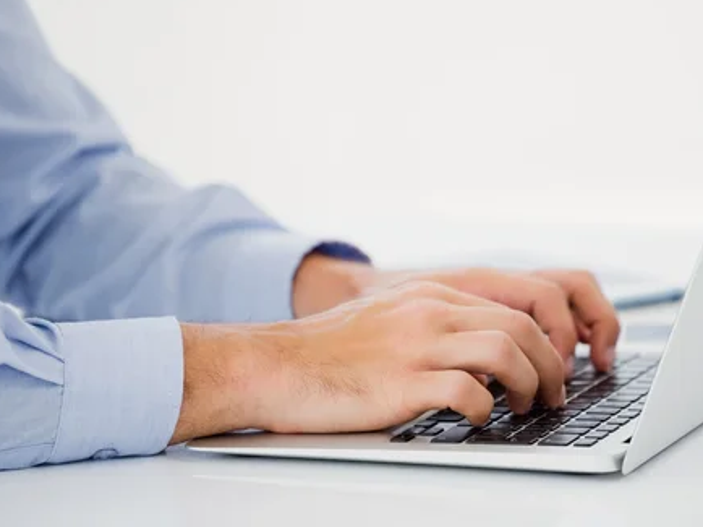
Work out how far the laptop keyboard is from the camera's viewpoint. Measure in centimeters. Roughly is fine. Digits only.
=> 113
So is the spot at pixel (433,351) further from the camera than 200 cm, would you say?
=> No.
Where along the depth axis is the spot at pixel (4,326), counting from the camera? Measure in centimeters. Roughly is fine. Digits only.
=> 112
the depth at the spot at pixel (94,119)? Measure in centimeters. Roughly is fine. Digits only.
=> 163
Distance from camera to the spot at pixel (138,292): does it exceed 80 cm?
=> Yes.
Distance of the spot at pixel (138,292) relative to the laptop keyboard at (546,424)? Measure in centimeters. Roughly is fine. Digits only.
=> 48
